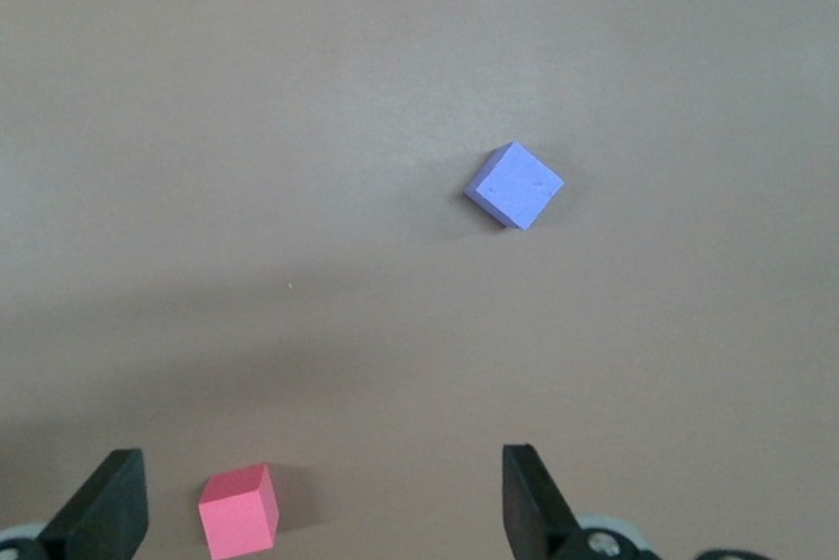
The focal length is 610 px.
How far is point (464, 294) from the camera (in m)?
0.624
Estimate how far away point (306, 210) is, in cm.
61.5
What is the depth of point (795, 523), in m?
0.646
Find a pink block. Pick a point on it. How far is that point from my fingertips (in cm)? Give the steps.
Where the fingertips would meet: at (325, 454), depth ≈ 16.4 cm
Pink block: at (239, 509), depth ≈ 57.4 cm
Ahead = object depth − fingertip depth = 57.4 − 16.4 = 41.0 cm
Right of the fingertips ≈ -10.9 cm
Down from the fingertips ≈ 20.2 cm
Distance = √(ahead² + right² + down²) = √(41.0² + (-10.9)² + 20.2²) = 47.0 cm
